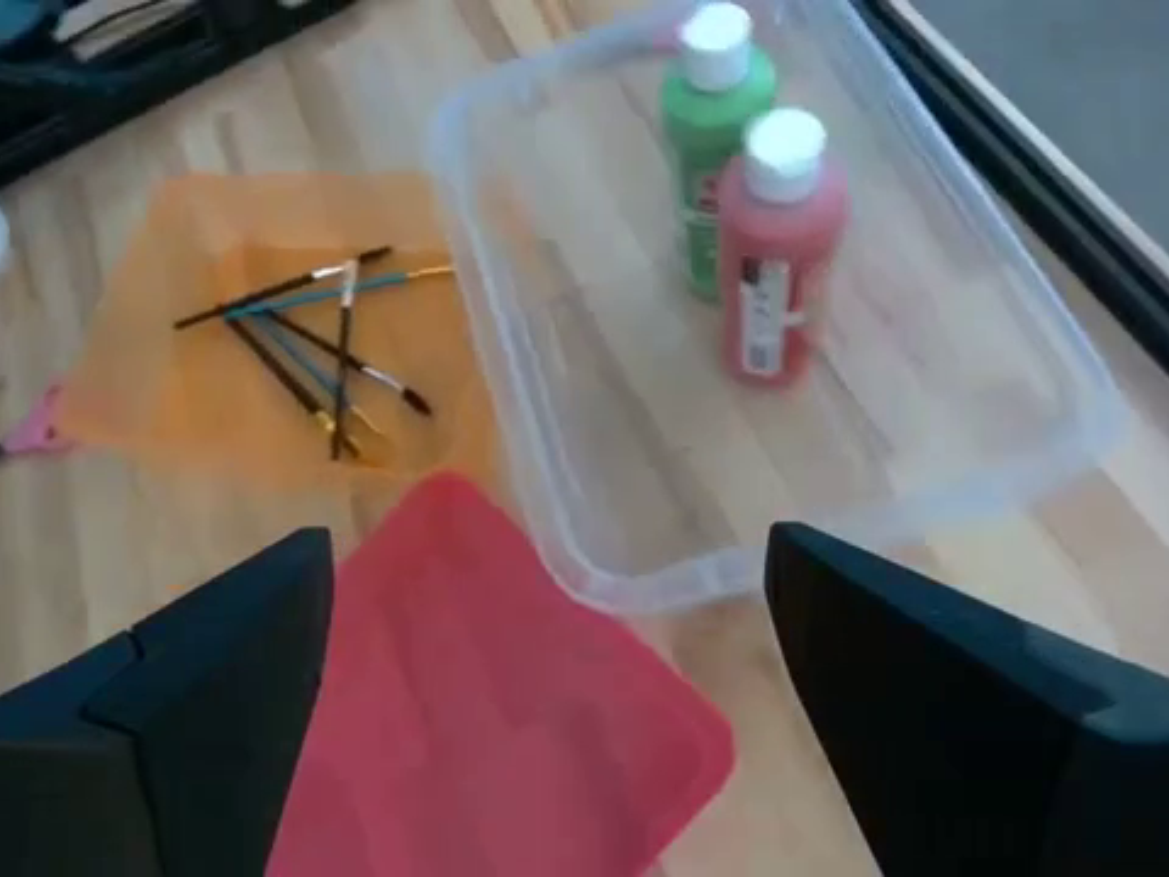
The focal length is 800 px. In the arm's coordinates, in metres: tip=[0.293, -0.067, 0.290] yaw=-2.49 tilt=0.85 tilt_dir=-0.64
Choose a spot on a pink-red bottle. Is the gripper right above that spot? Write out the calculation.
Pink-red bottle: pixel (782, 242)
Where the gripper would land: (708, 740)
Error right in the picture: about 0.057 m
Error up in the picture: about 0.172 m
Picture right, in the arm's axes = (cos(yaw), sin(yaw)) = (cos(-2.49), sin(-2.49)) = (-0.795, -0.606)
Picture up, in the arm's axes = (-sin(yaw), cos(yaw)) = (0.606, -0.795)
Move = error right * picture right + error up * picture up = 0.057 * (-0.795, -0.606) + 0.172 * (0.606, -0.795) = (0.059, -0.171) m
Target = tip + move = (0.293, -0.067) + (0.059, -0.171) = (0.352, -0.238) m
Distance to move = sqrt(0.059^2 + (-0.171)^2) = 0.181 m
Lined up (within 0.02 m)? 0.181 >= 0.02, so no
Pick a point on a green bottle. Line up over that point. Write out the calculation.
Green bottle: pixel (714, 110)
Where the gripper would land: (708, 740)
Error right in the picture: about 0.039 m
Error up in the picture: about 0.238 m
Picture right, in the arm's axes = (cos(yaw), sin(yaw)) = (cos(-2.49), sin(-2.49)) = (-0.795, -0.606)
Picture up, in the arm's axes = (-sin(yaw), cos(yaw)) = (0.606, -0.795)
Move = error right * picture right + error up * picture up = 0.039 * (-0.795, -0.606) + 0.238 * (0.606, -0.795) = (0.113, -0.213) m
Target = tip + move = (0.293, -0.067) + (0.113, -0.213) = (0.406, -0.280) m
Distance to move = sqrt(0.113^2 + (-0.213)^2) = 0.241 m
Already lined up (within 0.02 m)? 0.241 >= 0.02, so no
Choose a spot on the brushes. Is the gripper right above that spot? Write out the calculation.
Brushes: pixel (354, 361)
Where the gripper would land: (708, 740)
Error right in the picture: about -0.189 m
Error up in the picture: about 0.226 m
Picture right, in the arm's axes = (cos(yaw), sin(yaw)) = (cos(-2.49), sin(-2.49)) = (-0.795, -0.606)
Picture up, in the arm's axes = (-sin(yaw), cos(yaw)) = (0.606, -0.795)
Move = error right * picture right + error up * picture up = -0.189 * (-0.795, -0.606) + 0.226 * (0.606, -0.795) = (0.287, -0.065) m
Target = tip + move = (0.293, -0.067) + (0.287, -0.065) = (0.580, -0.132) m
Distance to move = sqrt(0.287^2 + (-0.065)^2) = 0.294 m
Lined up (within 0.02 m)? 0.294 >= 0.02, so no
